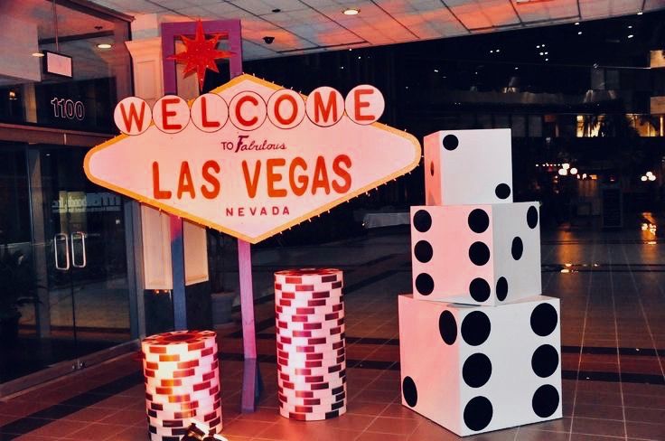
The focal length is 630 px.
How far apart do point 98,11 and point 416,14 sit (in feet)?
10.4

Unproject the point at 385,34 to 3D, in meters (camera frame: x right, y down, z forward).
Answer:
(0.62, -2.19, 7.47)

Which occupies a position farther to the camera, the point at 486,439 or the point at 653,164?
the point at 653,164

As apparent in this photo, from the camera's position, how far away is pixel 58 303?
7836mm

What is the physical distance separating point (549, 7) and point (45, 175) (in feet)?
17.1

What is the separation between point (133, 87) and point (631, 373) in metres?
5.30

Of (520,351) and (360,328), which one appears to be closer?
(520,351)

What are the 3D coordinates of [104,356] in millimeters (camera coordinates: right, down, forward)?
(-2140, 1276, 5953)

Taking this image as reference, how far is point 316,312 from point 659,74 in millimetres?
41905

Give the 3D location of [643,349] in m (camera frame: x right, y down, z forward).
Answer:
(2.71, 1.12, 5.52)

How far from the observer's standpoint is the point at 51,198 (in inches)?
229

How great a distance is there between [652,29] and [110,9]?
3507 centimetres

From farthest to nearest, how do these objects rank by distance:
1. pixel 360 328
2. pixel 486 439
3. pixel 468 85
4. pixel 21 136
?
pixel 468 85
pixel 360 328
pixel 21 136
pixel 486 439

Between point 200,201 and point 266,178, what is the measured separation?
47 cm

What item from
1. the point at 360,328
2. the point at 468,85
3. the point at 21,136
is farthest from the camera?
the point at 468,85

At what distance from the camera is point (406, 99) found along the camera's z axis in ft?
113

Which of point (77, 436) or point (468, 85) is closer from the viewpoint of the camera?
point (77, 436)

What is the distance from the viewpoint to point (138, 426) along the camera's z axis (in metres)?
4.12

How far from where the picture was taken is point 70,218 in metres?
6.01

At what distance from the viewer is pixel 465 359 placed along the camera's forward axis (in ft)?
12.2

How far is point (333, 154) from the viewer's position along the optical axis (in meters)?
4.08

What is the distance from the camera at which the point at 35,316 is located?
6.34m

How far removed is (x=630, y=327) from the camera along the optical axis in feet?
21.1
